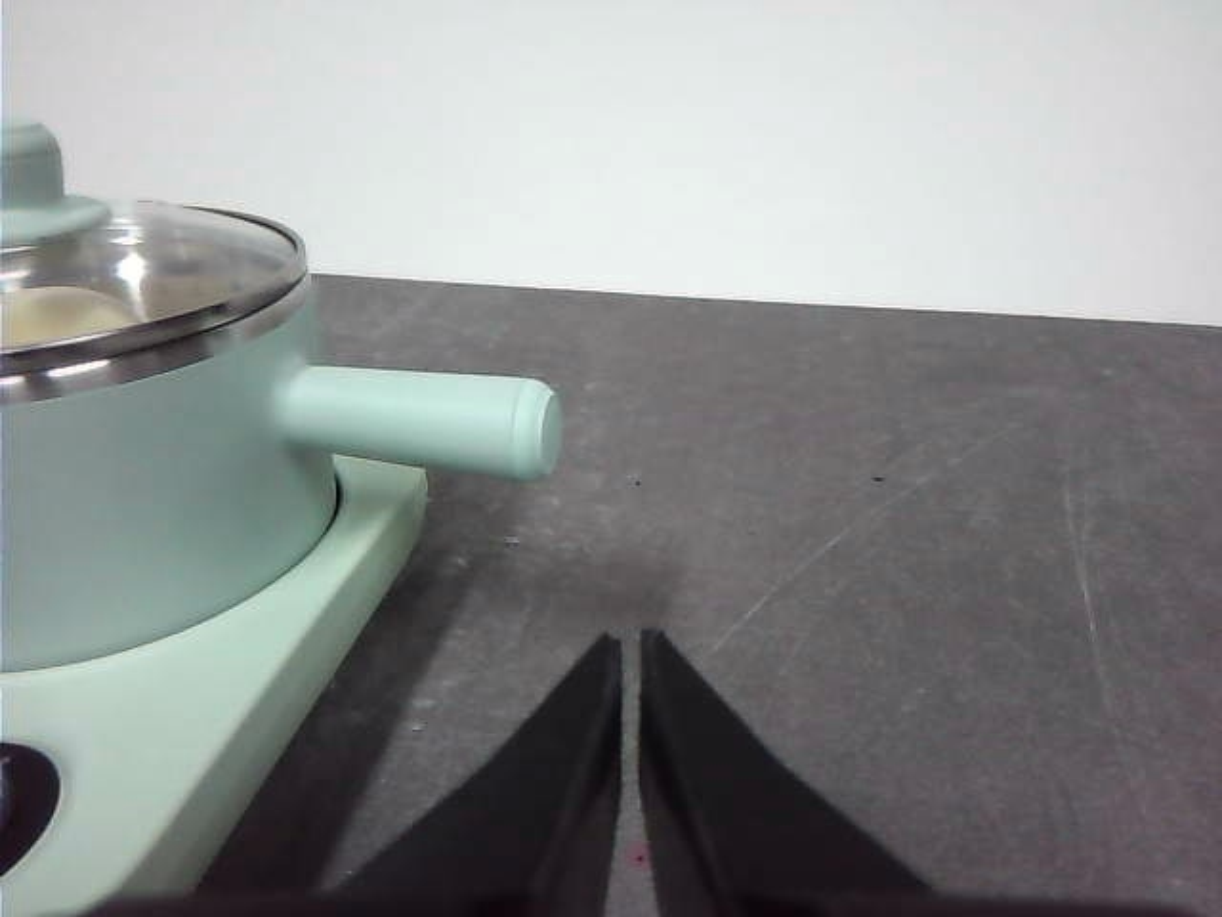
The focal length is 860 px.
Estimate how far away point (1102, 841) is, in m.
0.264
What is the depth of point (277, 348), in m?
0.258
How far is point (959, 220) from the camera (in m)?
0.671
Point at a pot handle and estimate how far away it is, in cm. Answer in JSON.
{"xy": [485, 425], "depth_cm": 24.9}
